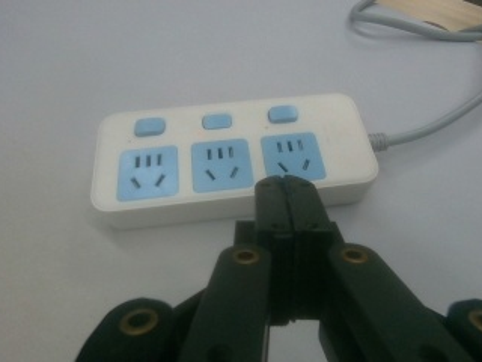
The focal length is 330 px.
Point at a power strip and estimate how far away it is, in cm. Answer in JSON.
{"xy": [186, 157], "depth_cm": 19.4}
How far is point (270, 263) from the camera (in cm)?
7.0
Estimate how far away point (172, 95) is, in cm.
26.0
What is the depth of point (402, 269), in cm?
19.2
